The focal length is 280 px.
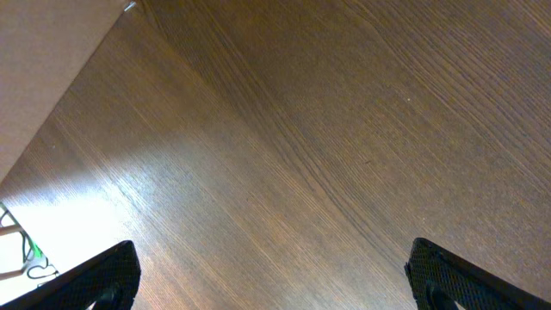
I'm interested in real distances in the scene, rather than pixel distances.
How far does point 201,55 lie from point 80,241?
33.3 centimetres

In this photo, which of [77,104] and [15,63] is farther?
[77,104]

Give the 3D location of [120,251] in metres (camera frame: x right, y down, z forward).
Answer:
(-0.048, 0.030, 0.086)

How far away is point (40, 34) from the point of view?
12.33 inches

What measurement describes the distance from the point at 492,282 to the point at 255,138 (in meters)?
0.297

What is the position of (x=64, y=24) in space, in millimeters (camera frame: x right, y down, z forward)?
(-250, -154, 326)

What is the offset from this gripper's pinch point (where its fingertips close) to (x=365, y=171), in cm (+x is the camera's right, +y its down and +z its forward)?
(10.4, -1.5, 22.6)

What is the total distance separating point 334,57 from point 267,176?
0.161m

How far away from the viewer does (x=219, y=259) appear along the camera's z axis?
37.0 centimetres

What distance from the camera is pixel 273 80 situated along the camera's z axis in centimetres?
33.7

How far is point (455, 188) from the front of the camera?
302mm

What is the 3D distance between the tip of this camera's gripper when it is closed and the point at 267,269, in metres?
0.284

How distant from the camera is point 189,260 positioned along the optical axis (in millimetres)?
380

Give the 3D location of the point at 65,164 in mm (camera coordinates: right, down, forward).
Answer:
(-314, 14, 414)

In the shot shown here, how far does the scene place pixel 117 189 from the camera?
39.7 cm

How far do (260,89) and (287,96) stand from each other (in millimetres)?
34

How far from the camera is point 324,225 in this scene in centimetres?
33.6

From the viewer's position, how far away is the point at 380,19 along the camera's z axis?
1.003ft

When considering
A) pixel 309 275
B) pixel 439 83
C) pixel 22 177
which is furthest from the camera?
pixel 22 177

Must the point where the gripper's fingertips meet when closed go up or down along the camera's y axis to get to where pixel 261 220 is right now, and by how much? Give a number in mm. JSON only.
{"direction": "down", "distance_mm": 47}

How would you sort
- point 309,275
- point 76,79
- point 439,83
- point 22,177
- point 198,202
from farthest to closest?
point 22,177 > point 76,79 > point 198,202 > point 309,275 > point 439,83

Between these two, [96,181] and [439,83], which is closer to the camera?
[439,83]

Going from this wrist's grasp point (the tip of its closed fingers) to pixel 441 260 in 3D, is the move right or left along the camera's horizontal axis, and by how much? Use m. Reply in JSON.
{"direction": "right", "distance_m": 0.047}

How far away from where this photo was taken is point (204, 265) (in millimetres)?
375

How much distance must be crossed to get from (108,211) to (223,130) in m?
0.215

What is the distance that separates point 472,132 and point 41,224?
23.87 inches
